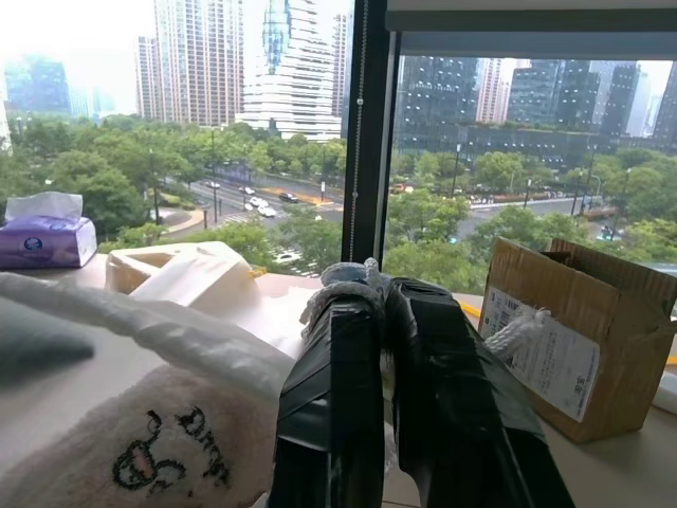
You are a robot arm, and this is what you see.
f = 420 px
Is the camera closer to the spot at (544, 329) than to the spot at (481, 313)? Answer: Yes
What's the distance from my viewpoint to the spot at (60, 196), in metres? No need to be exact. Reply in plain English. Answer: Looks like 0.67 metres.
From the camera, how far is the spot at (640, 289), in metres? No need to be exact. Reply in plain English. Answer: Roughly 0.34 metres.
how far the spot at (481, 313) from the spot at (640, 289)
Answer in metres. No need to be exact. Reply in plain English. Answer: approx 0.14 metres
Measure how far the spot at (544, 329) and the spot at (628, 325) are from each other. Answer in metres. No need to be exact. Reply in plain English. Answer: Best guess: 0.06 metres.
